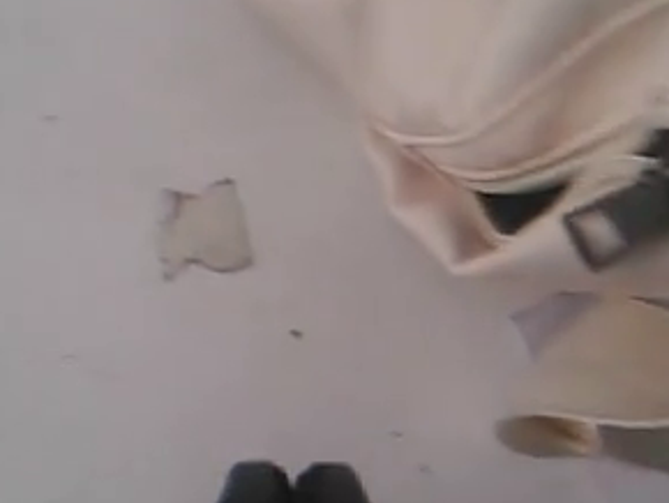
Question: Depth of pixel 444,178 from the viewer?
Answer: Looks like 20.5cm.

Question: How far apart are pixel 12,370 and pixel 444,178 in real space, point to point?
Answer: That's roughly 8.5cm.

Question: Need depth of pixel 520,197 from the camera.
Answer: Somewhere near 18.8cm.

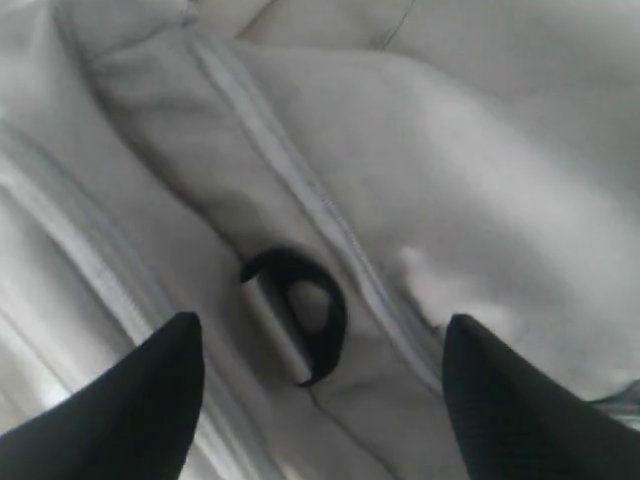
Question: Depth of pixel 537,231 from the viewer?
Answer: Looks like 20.4cm.

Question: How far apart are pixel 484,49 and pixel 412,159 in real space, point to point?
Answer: That's roughly 14.0cm.

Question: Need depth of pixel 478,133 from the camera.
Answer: Somewhere near 20.6cm.

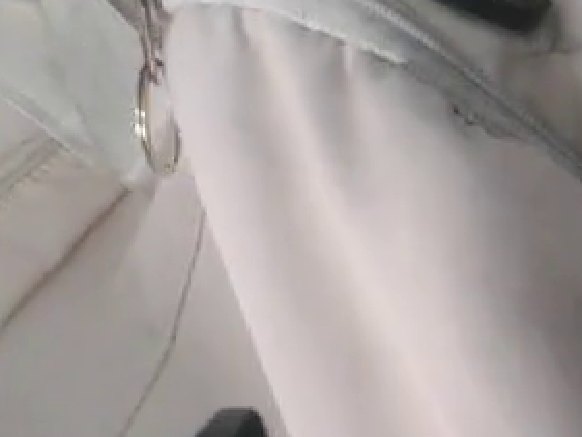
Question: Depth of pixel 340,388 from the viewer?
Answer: Looks like 19.0cm.

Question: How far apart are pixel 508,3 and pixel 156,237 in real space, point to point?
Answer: That's roughly 15.2cm.

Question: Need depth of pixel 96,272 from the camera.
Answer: Somewhere near 33.4cm.

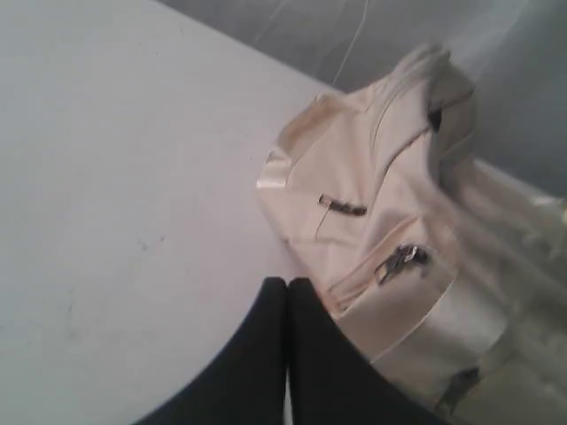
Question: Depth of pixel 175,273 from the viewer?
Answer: Looks like 28.9cm.

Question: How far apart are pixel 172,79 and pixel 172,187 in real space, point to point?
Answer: That's roughly 18.2cm.

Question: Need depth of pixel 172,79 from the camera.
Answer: Somewhere near 48.2cm.

